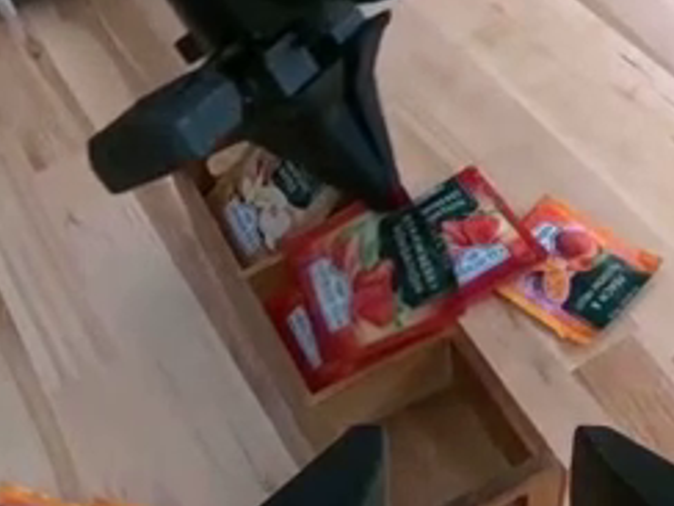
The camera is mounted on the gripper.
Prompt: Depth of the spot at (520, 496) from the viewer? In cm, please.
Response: around 34 centimetres

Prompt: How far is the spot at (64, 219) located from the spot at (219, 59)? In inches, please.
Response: around 9 inches

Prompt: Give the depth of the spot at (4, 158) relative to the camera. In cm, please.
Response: around 57 centimetres

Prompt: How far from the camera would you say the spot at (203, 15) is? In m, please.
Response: around 0.34 metres

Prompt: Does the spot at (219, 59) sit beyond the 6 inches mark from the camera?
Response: yes

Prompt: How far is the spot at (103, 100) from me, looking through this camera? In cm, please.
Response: around 59 centimetres

